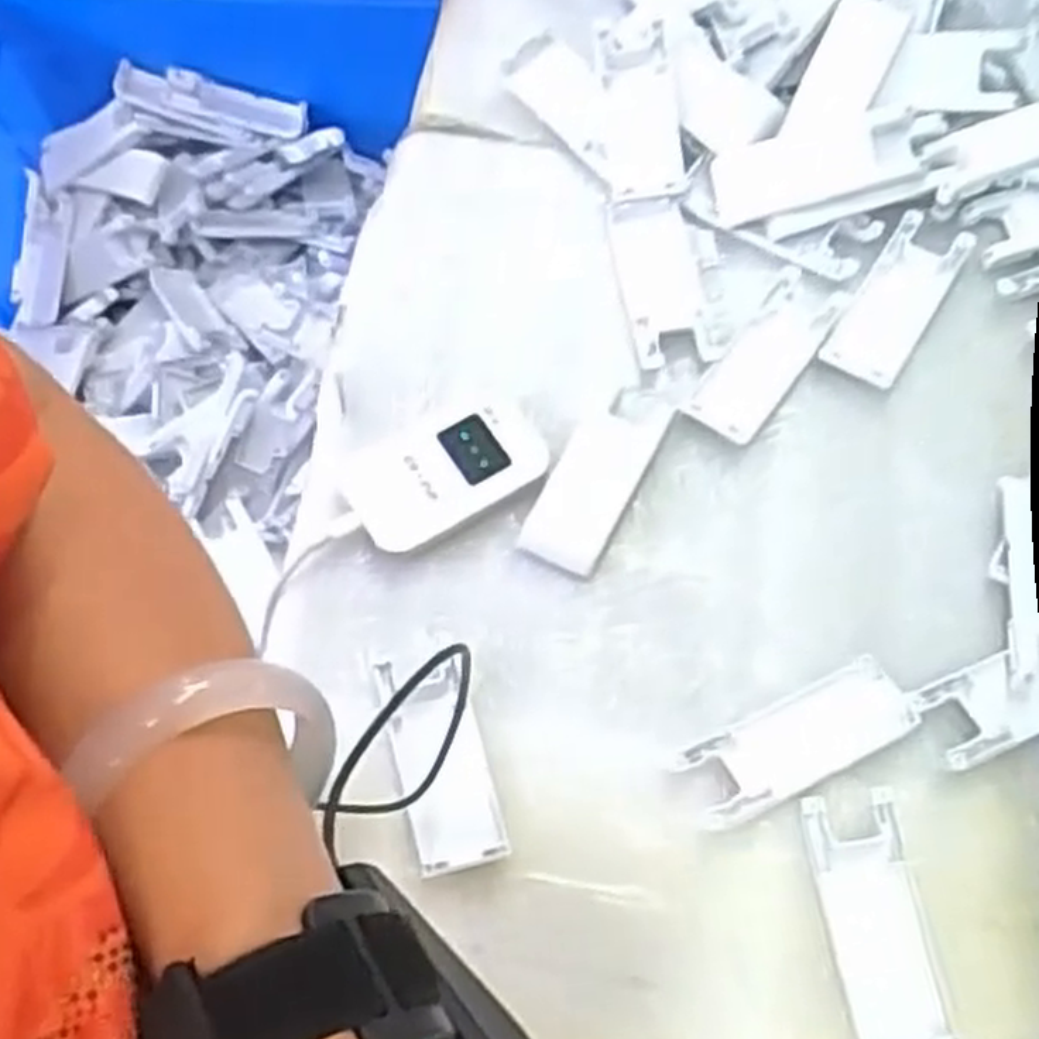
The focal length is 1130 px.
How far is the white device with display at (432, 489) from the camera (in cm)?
56.6
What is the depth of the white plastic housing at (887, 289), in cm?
59.4
